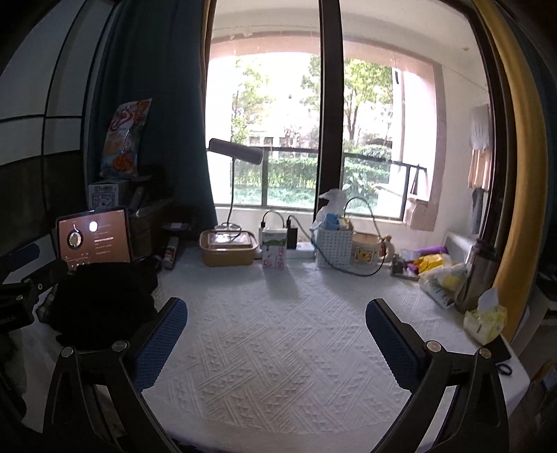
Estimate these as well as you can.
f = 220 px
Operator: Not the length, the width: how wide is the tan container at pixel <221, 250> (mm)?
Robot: 149 mm
